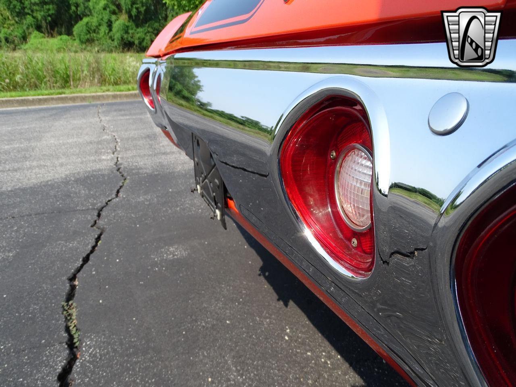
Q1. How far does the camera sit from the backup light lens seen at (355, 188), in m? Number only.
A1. 0.515

